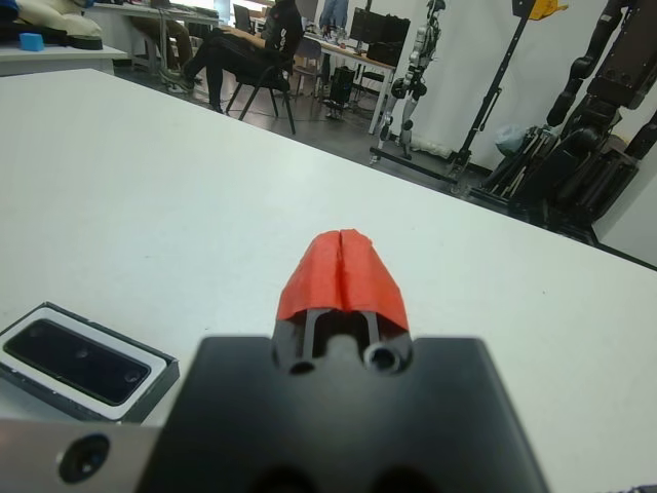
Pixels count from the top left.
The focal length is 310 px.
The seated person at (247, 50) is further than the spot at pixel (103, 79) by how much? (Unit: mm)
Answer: 1758 mm.
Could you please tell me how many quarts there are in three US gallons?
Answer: There are 12 quarts in three US gallons.
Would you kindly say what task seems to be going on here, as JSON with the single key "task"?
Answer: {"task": "getting ready to handle an object with a gripper"}
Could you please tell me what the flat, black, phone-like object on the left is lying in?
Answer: It is lying in a shallow box with dark sides.
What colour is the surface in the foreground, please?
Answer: Plain white
